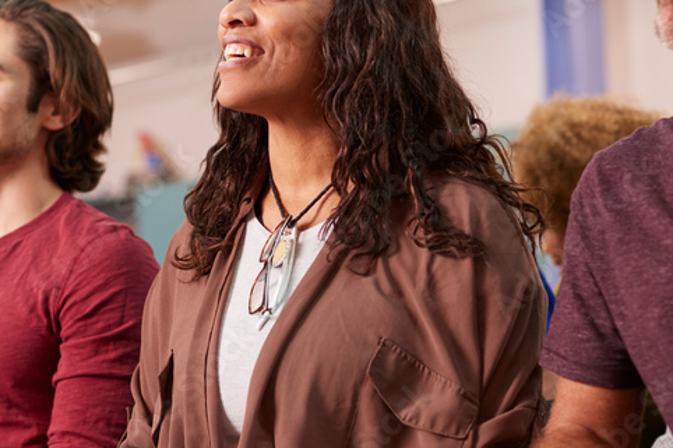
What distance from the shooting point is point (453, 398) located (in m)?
1.67

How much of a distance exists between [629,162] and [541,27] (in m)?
6.64

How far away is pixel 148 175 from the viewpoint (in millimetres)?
7798

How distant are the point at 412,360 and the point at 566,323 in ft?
0.67

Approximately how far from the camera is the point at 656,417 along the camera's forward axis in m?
2.27

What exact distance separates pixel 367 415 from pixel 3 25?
117 centimetres

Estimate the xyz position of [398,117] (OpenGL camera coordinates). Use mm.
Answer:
(89, 154, -1903)

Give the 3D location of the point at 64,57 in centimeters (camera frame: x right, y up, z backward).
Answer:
(-51, 31, -242)

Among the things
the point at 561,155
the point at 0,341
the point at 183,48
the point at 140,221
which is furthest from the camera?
the point at 183,48

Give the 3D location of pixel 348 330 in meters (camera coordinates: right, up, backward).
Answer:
(0.01, -0.14, -1.71)

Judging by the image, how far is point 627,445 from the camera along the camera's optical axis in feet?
5.28

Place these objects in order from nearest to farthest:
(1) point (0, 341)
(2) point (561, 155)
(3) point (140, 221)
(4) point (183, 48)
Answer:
1. (1) point (0, 341)
2. (2) point (561, 155)
3. (3) point (140, 221)
4. (4) point (183, 48)

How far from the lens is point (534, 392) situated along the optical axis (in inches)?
68.6

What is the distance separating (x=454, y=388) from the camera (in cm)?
168

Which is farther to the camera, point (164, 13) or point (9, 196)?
point (164, 13)

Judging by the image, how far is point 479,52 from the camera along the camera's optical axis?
866 centimetres

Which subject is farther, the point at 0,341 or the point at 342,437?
the point at 0,341

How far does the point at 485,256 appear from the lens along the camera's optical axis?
1.73m

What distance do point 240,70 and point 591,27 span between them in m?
6.26

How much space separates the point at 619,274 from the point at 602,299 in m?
0.05

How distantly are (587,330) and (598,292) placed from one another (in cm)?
5

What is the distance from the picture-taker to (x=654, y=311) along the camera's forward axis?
151 centimetres

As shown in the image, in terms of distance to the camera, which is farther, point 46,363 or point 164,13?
point 164,13
